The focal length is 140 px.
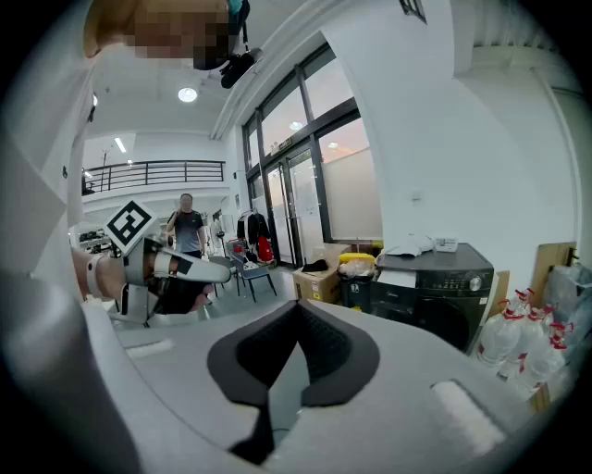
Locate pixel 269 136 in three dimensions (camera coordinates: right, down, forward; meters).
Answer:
(-0.637, -2.323, 2.913)

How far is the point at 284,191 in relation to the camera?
2718mm

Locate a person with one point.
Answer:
(188,229)

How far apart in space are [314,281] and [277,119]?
3355 mm

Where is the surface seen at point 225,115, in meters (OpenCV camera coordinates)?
(-2.083, -3.484, 3.106)

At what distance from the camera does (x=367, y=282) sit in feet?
4.03

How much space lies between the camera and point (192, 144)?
3481 mm

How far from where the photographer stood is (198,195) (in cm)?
371.9

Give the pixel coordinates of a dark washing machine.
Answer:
(437, 289)

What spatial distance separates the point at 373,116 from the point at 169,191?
490.8 centimetres

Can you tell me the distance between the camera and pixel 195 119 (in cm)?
302.0

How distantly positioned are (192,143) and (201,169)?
96.2cm

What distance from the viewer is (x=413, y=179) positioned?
105.6 centimetres

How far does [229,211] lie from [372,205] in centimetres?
428.2

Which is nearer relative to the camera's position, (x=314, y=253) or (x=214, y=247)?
(x=314, y=253)

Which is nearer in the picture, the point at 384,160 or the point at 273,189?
the point at 384,160

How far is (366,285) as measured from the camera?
4.078 feet

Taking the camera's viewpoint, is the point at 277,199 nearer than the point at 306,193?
No

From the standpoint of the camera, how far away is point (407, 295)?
0.44m
